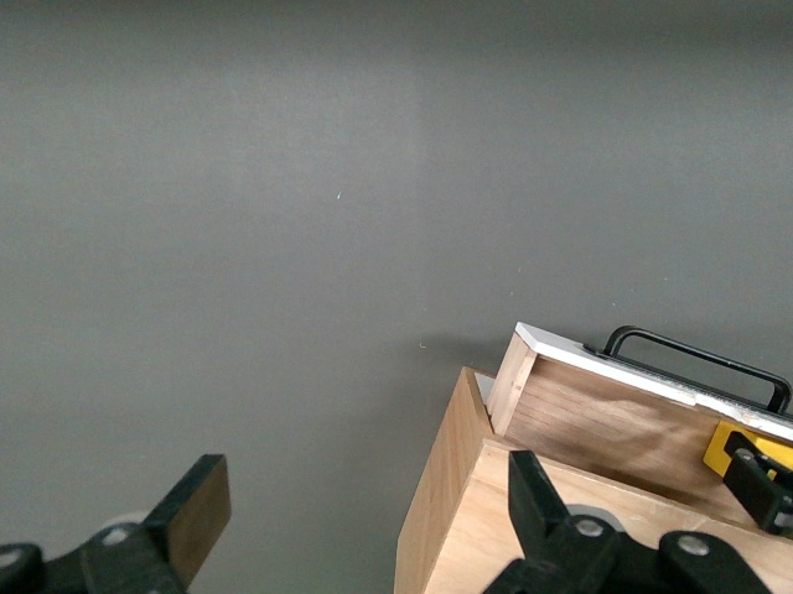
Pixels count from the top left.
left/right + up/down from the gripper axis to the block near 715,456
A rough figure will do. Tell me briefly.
Go 31 cm right and 11 cm down.
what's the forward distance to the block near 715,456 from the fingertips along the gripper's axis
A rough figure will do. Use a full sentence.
Only counting the approach direction, the block near 715,456 is forward of the fingertip plane by 28 cm.
